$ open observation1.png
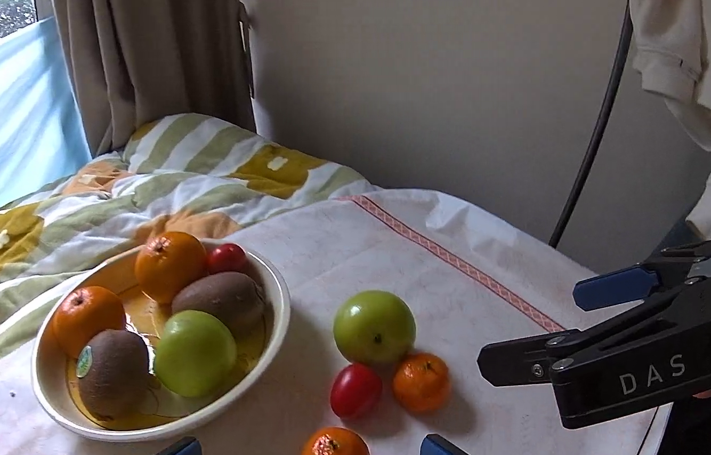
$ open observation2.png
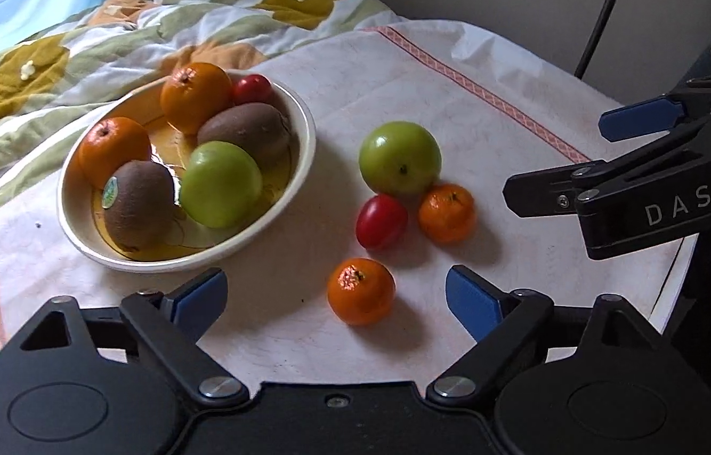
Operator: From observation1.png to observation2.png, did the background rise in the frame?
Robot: yes
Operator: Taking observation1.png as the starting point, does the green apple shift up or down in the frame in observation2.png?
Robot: up
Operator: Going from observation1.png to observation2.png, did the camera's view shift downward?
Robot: yes
